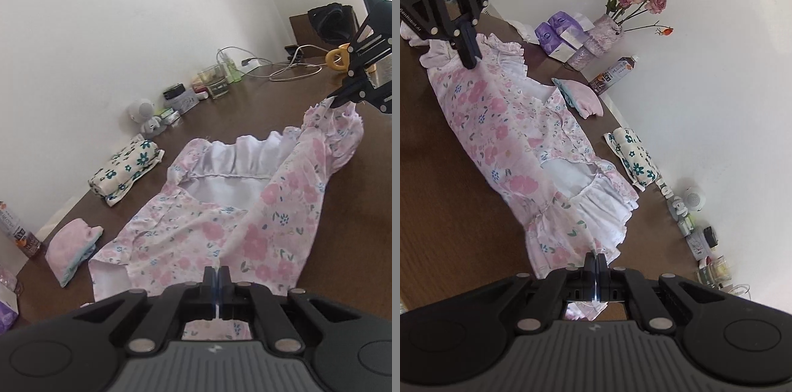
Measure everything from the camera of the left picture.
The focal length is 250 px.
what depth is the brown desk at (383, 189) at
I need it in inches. 8.9 inches from the camera.
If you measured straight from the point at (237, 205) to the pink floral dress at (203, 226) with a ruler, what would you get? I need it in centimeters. Approximately 5.4 centimeters.
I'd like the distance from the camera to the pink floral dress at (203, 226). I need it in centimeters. 31.1 centimeters.
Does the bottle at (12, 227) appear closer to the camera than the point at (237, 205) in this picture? no
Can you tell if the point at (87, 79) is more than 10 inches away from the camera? yes
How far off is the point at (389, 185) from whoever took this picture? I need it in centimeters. About 22.4 centimeters from the camera.
